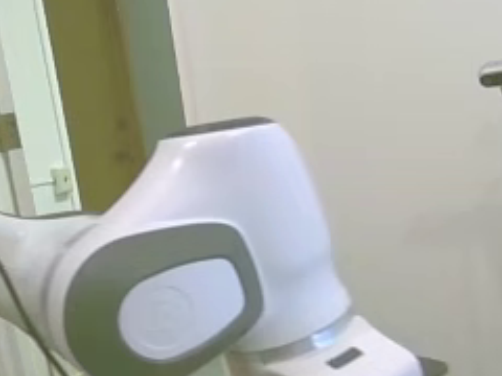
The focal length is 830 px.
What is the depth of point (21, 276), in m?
0.515
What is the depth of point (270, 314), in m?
0.487
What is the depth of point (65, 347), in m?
0.453
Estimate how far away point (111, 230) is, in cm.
44.4
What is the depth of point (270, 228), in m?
0.472
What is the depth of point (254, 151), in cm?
46.5
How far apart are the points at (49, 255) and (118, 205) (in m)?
0.055
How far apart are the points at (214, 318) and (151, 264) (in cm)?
4.7
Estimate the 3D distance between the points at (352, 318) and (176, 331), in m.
0.130
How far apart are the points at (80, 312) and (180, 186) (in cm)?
8.9
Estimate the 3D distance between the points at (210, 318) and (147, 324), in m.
0.035
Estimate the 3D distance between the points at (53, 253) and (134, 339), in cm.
8.6
